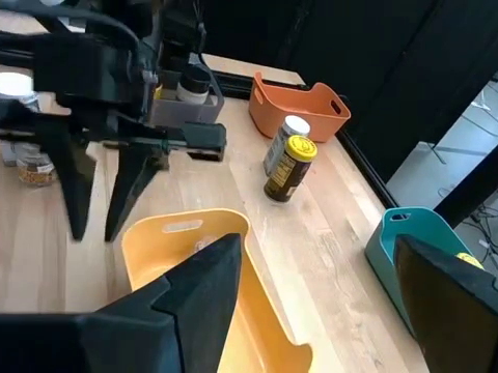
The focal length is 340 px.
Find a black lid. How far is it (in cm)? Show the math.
Location: (195, 79)
Edge pixels: (181, 74), (209, 83)
Apparent span = sqrt((209 - 181)^2 + (83 - 74)^2) = 29 px
Actual span ≈ 4.3 cm
Distance = focal length * actual span / apparent span = 340 * 4.3 / 29 = 50.4 cm
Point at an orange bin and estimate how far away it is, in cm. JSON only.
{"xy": [315, 104], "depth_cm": 79.7}
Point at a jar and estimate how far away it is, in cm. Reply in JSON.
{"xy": [36, 171], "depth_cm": 39.1}
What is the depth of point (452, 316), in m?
0.073
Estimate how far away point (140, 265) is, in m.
0.363
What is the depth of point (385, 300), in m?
0.500
